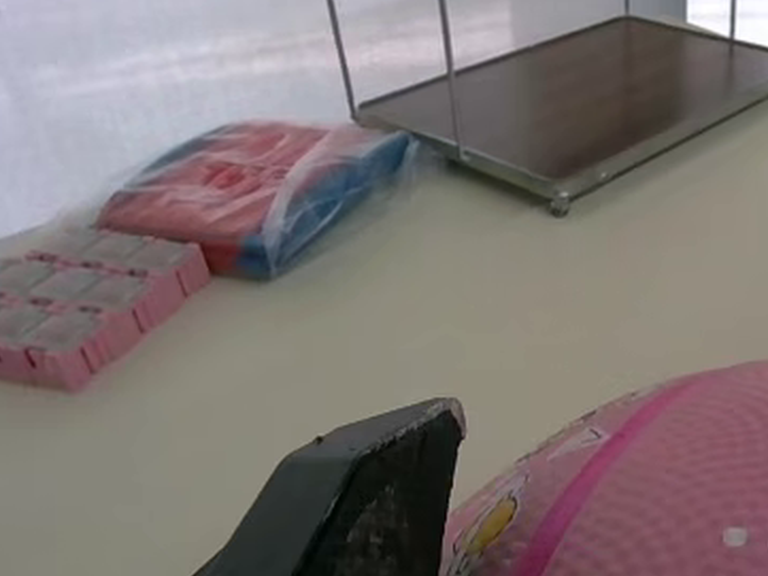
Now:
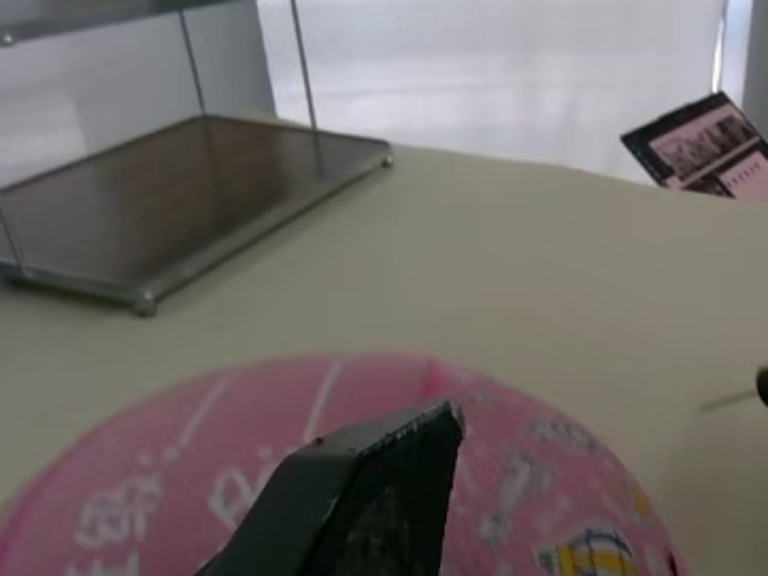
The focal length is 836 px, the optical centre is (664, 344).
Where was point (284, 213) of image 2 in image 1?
[696, 125]
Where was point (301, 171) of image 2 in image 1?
[712, 82]
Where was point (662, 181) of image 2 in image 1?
out of view
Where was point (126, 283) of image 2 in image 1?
[547, 179]
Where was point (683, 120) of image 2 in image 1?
out of view
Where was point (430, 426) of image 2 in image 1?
on the gripper
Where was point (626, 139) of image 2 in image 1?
out of view
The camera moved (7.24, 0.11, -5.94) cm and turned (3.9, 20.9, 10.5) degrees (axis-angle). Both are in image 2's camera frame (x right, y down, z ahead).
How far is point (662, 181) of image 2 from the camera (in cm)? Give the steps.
Match in image 1: out of view, so can't triangulate
Depth ~ 95.9 cm
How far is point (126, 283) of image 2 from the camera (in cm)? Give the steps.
Match in image 1: (547, 179)
Lens distortion: too large to triangulate
Depth ~ 51.8 cm
